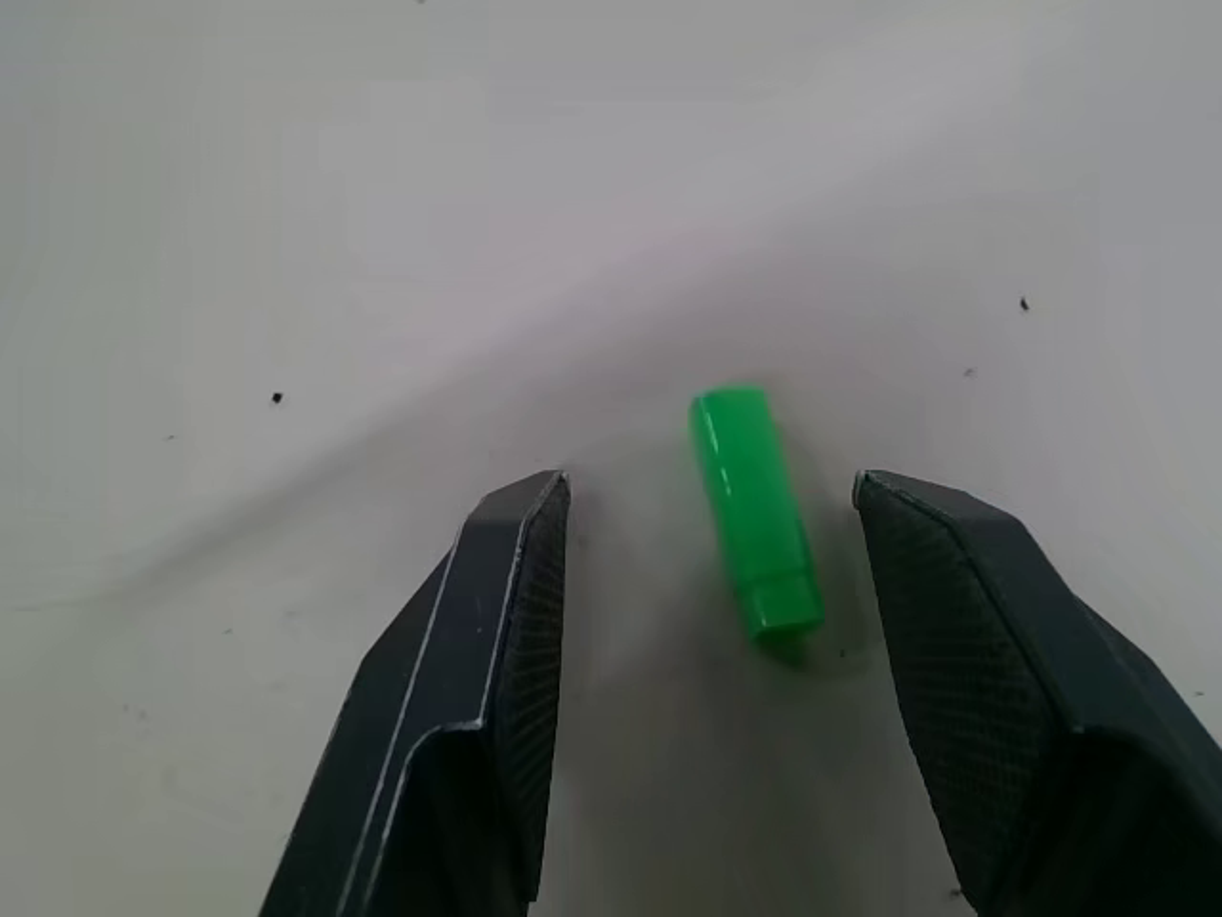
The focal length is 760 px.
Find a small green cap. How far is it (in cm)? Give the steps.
Position in the image: (755, 505)
Edges: (722, 390), (789, 639)
Span in the image = √((789 - 722)² + (639 - 390)²) = 258 px
Physical span ≈ 3.4 cm
Distance = focal length × physical span / span in the image = 760 × 3.4 / 258 = 10.0 cm
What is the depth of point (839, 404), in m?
0.111
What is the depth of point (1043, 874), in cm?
6.3
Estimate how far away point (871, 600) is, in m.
0.101
